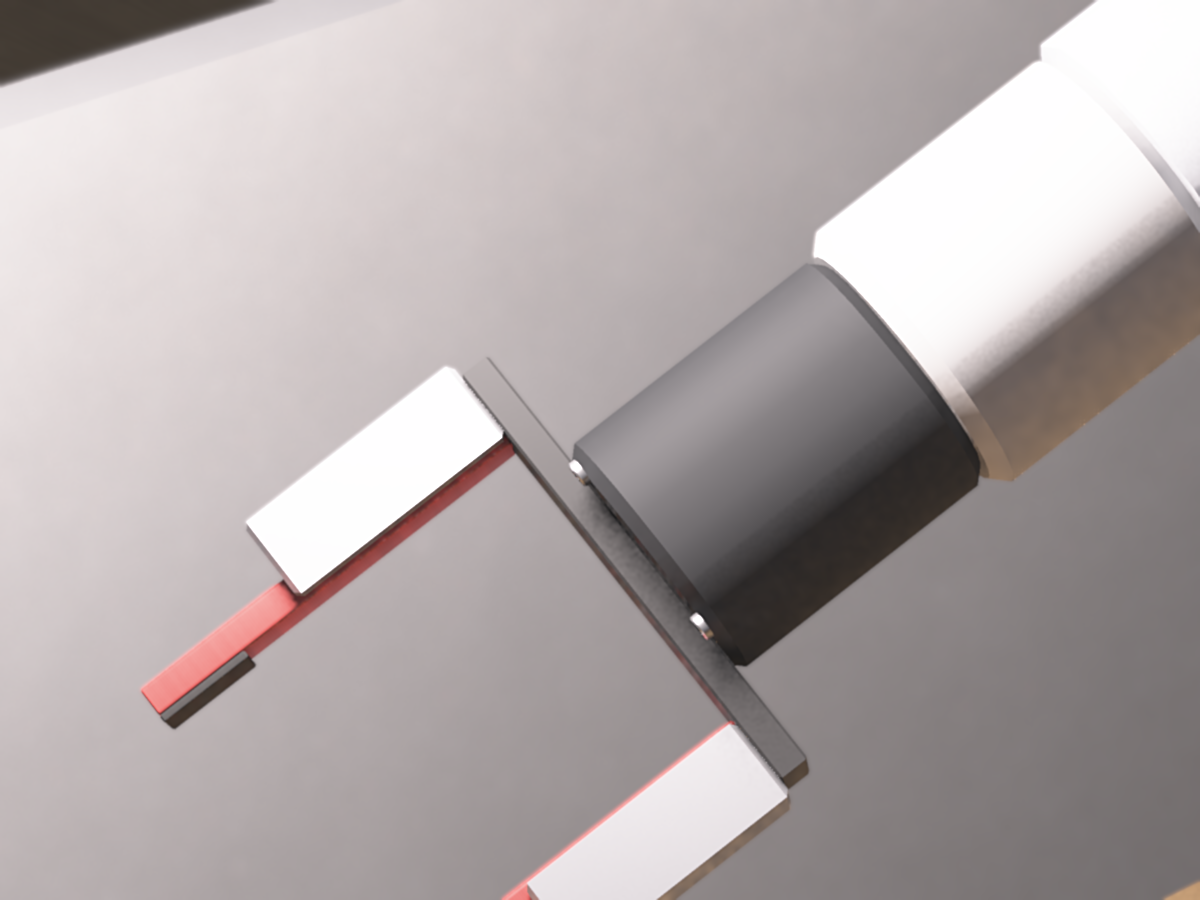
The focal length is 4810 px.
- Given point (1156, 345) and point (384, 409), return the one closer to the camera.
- Point (1156, 345)
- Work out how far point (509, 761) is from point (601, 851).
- 46 centimeters
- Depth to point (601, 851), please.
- 82 centimeters
